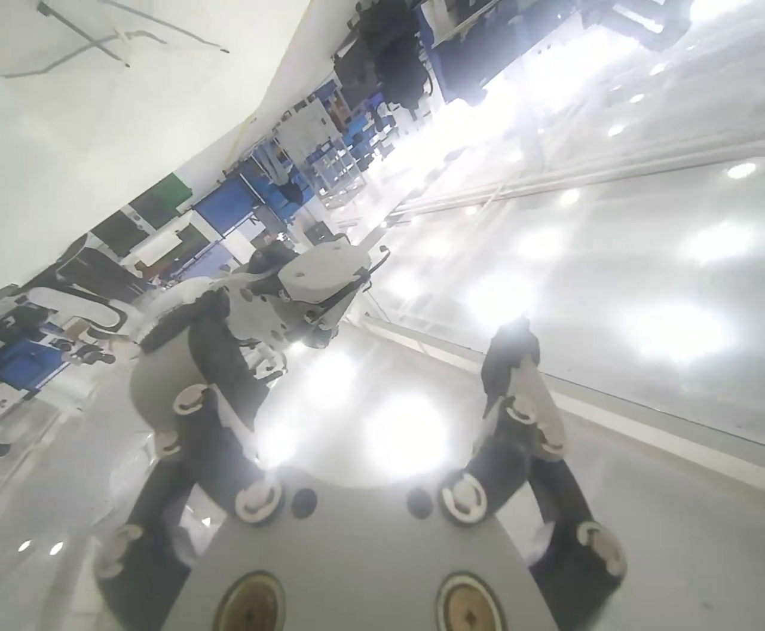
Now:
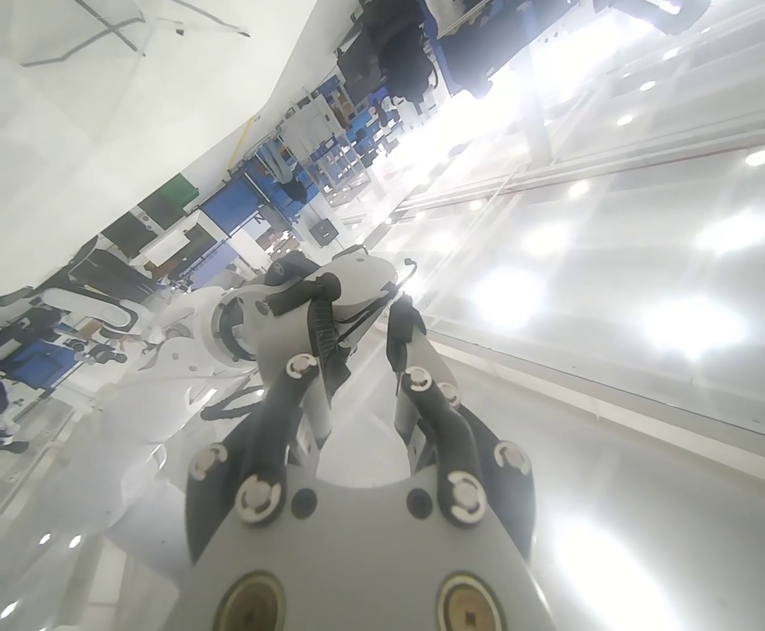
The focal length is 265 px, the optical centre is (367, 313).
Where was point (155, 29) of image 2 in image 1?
[137, 44]
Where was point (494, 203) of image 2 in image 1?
[488, 209]
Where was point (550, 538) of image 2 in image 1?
hidden
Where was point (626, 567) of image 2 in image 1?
hidden
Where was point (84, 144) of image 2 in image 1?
[69, 151]
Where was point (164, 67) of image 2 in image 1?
[150, 77]
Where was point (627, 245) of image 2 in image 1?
[616, 252]
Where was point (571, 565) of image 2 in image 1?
hidden
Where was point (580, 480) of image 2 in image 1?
hidden
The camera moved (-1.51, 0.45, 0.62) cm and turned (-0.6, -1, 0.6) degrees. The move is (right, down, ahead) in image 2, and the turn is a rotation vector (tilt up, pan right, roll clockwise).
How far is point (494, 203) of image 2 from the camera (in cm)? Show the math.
Match in image 1: (488, 209)
Lens distortion: small
Without the rotation = (488, 209) rotated by (0.6, 1, -0.6) degrees = (493, 204)
Shift in x = 493 - 494 = -1 px, too small to triangulate
Estimated depth ≈ 428.2 cm
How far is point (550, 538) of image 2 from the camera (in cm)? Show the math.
Match in image 1: hidden, so can't triangulate
Estimated depth ≈ 177.7 cm
